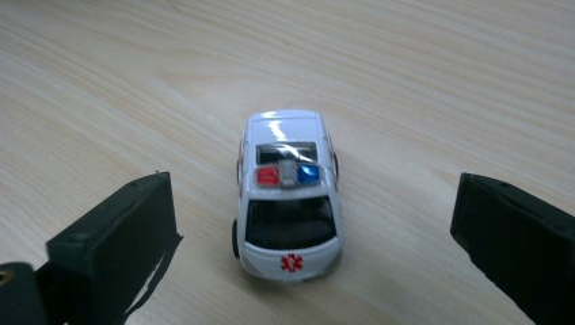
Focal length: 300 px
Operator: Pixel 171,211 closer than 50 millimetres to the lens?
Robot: No.
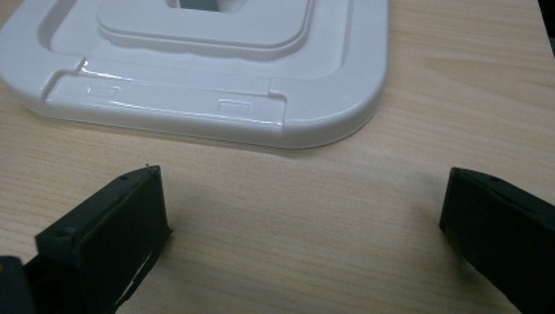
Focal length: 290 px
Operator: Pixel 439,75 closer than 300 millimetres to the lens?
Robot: Yes.
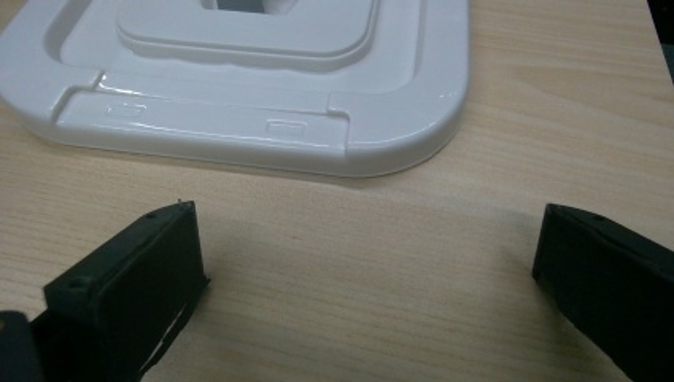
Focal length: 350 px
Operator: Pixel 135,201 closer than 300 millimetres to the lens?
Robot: Yes.
